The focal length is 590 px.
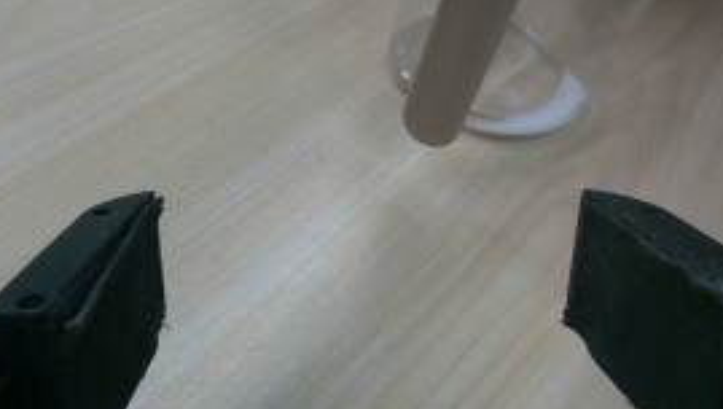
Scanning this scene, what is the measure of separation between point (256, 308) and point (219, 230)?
28mm

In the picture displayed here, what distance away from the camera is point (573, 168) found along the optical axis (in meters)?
0.210

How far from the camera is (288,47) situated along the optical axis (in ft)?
0.736

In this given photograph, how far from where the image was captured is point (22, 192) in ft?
0.544

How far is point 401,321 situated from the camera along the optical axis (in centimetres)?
16.3

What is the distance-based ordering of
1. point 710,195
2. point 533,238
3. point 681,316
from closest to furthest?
point 681,316, point 533,238, point 710,195

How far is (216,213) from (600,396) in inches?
4.64

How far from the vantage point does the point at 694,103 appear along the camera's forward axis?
24.4cm

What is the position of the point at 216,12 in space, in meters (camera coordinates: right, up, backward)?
(-0.059, 0.078, -0.230)

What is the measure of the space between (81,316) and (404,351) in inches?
4.12

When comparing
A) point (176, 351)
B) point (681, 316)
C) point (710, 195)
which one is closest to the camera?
point (681, 316)

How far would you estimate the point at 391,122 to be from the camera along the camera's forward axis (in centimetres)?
20.9

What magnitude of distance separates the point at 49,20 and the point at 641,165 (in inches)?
8.89

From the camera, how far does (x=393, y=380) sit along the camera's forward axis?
15.3cm

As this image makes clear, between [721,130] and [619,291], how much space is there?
184 millimetres

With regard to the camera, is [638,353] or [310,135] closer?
[638,353]

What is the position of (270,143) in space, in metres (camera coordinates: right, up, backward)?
(-0.031, 0.020, -0.193)

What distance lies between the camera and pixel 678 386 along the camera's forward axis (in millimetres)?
77

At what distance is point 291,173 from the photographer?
0.614 feet

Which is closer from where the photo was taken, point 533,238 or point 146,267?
point 146,267

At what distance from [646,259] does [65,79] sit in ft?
0.617

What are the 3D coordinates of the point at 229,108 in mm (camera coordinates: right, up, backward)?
(-46, 33, -200)

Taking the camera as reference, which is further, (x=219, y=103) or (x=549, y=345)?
(x=219, y=103)
